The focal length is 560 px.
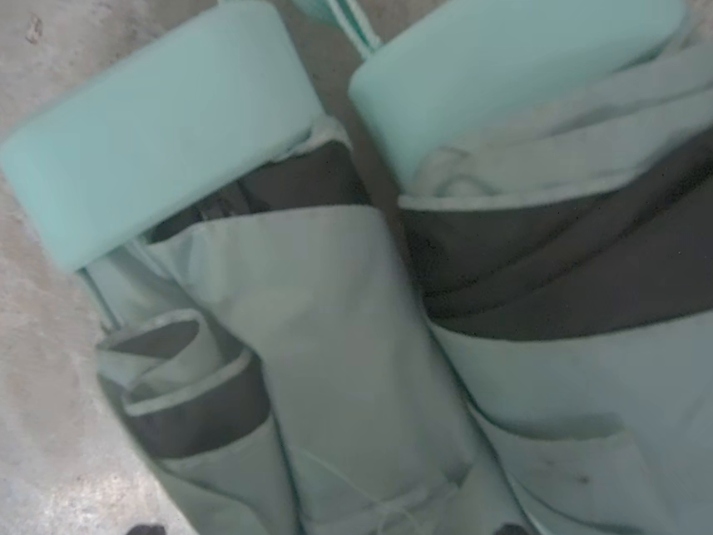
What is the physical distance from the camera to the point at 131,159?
0.287 feet

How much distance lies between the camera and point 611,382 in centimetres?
9.2

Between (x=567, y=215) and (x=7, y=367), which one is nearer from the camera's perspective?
(x=567, y=215)

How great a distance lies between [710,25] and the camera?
0.373 feet

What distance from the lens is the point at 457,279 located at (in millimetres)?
95

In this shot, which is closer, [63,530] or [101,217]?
[101,217]

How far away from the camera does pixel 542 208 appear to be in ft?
0.286

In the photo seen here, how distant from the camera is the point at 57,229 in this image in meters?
0.089

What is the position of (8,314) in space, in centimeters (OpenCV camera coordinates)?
(-8.1, 1.0, 12.6)

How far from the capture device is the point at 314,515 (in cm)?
9.5

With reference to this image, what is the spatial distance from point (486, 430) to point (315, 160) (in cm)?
5.6

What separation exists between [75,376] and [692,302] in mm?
126

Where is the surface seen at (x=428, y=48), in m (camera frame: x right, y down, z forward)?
(0.011, -0.033, 0.089)

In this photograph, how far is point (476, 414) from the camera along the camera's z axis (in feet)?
0.351

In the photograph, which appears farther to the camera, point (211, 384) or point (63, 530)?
point (63, 530)

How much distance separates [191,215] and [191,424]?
0.104ft

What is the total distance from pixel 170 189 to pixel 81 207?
0.048ft

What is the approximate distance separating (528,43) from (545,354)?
4.6 cm

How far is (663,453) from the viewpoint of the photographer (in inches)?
3.76

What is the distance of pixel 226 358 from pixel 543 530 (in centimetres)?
6.5

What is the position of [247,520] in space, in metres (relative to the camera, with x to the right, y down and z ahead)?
(-0.018, 0.038, 0.093)
